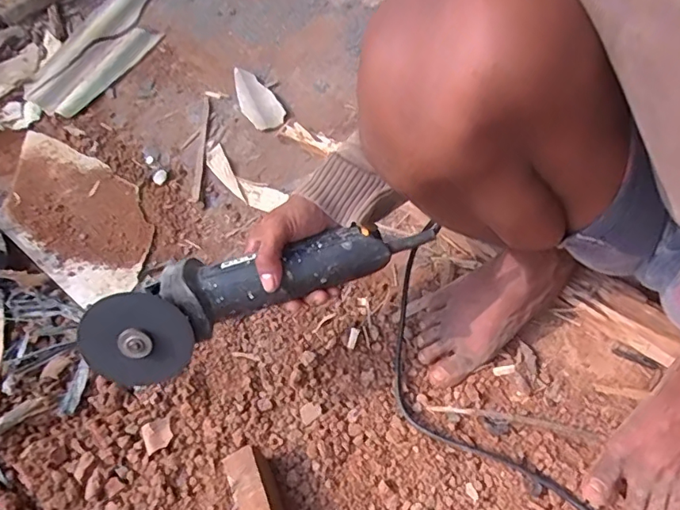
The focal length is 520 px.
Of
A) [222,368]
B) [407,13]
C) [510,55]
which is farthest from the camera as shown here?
[222,368]

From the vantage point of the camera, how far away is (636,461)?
1.689 feet

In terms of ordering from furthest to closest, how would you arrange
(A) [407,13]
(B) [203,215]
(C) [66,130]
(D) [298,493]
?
(C) [66,130], (B) [203,215], (D) [298,493], (A) [407,13]

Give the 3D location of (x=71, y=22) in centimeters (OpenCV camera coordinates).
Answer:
(-53.0, -46.0, 103.2)

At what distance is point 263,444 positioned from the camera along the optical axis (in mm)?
586

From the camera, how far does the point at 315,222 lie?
1.638ft

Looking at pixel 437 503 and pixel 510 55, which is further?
pixel 437 503

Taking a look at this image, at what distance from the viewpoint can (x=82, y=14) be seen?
3.430 feet

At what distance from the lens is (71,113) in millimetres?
913

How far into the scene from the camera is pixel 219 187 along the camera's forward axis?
803 millimetres

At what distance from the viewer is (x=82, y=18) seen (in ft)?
3.403

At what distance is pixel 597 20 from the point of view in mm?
227

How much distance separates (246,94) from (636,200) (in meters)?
0.681

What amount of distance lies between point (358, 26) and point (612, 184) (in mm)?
755

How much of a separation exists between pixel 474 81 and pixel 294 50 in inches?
30.86

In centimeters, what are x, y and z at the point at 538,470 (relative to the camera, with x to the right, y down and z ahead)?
(20.7, 22.6, 54.6)

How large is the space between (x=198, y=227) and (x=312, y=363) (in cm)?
28.1

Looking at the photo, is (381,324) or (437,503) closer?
(437,503)

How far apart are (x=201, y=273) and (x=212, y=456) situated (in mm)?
228

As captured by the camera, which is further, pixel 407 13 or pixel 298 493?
pixel 298 493

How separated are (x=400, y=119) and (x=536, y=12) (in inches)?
2.81

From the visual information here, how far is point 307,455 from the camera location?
57.6cm

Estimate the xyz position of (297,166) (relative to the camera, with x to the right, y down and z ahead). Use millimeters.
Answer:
(-66, -138, 815)
